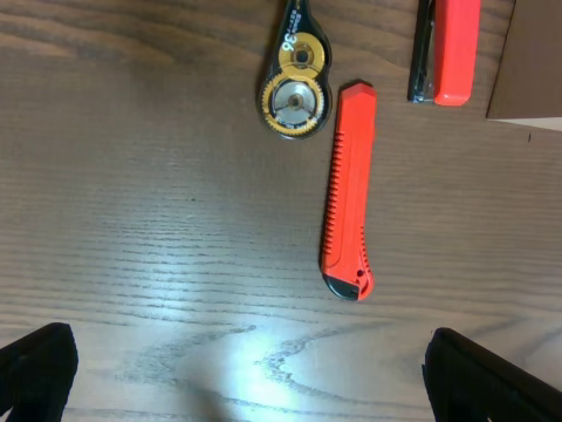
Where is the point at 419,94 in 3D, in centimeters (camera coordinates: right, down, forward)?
(9.3, -7.9, 26.4)

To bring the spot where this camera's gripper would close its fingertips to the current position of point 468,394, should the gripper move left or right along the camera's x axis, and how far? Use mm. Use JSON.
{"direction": "right", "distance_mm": 48}

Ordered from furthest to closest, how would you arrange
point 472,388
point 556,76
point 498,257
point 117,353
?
1. point 498,257
2. point 117,353
3. point 556,76
4. point 472,388

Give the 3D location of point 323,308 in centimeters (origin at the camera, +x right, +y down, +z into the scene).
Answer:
(3.2, 7.4, 29.2)

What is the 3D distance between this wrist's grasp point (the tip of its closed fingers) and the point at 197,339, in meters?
0.200

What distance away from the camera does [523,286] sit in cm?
32.2

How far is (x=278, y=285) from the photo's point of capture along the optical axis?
0.922 ft

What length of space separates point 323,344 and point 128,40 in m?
0.255

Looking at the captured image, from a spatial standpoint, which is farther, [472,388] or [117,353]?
[117,353]

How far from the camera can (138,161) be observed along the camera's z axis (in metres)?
0.243

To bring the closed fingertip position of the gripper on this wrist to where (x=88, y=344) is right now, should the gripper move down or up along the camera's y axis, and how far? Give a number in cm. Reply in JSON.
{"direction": "down", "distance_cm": 6.2}

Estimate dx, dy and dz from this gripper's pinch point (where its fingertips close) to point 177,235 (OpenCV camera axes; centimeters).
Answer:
(-6.3, -1.7, 16.4)

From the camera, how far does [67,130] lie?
0.230 m

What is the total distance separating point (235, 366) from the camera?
0.945 feet

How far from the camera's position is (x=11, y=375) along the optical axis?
2.64 inches

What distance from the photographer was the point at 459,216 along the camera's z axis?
0.974 feet

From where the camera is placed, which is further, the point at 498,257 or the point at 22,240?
the point at 498,257

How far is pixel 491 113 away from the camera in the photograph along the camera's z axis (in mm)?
283

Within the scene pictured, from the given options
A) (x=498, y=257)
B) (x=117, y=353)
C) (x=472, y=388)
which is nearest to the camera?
(x=472, y=388)

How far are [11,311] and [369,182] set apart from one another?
0.875 feet

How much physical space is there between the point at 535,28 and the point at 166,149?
9.81 inches

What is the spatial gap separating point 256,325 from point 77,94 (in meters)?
0.201

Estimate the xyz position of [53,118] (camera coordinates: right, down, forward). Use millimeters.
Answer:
(-144, -58, 227)

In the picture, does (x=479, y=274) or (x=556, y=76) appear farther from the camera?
(x=479, y=274)

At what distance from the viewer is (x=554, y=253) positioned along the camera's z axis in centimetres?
32.0

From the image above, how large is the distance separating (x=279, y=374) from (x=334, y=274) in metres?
0.096

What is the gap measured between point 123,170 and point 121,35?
8.3 centimetres
